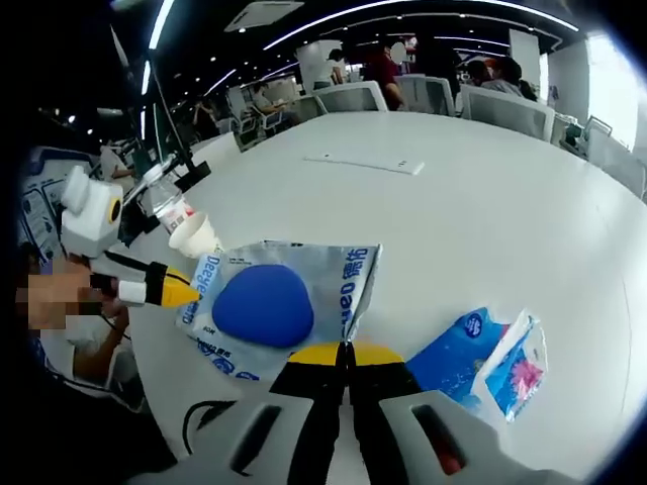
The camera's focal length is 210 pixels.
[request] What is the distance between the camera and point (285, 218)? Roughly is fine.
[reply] 0.36 m
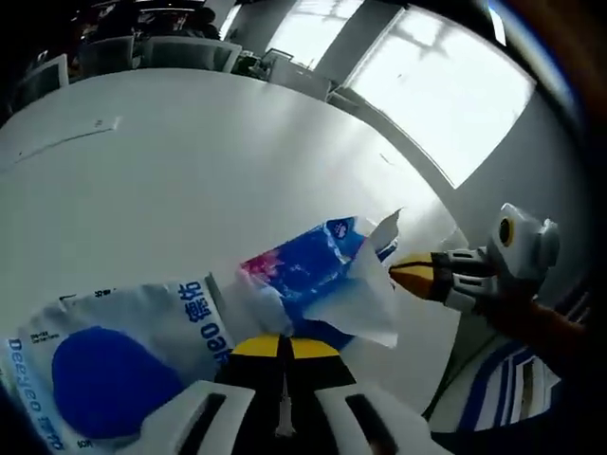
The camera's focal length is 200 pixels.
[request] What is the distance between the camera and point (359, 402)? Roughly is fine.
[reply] 0.05 m
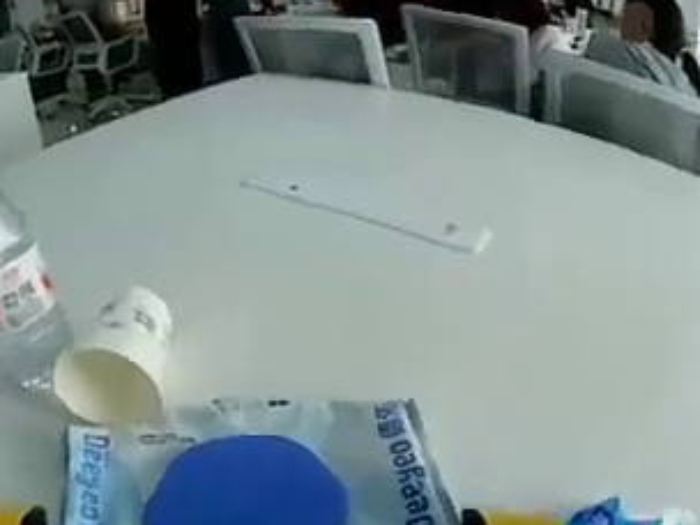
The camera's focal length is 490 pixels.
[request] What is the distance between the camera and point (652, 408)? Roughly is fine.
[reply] 0.34 m
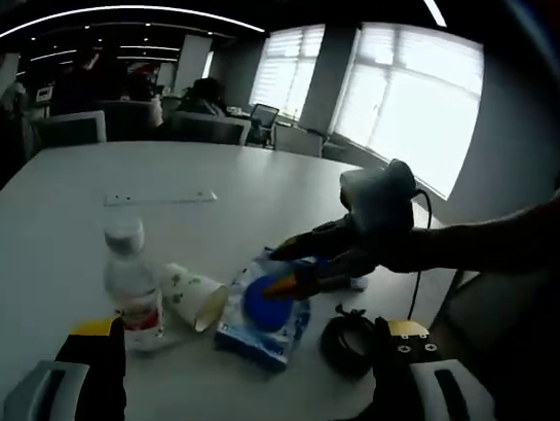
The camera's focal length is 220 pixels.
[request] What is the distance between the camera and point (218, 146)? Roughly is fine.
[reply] 1.03 m
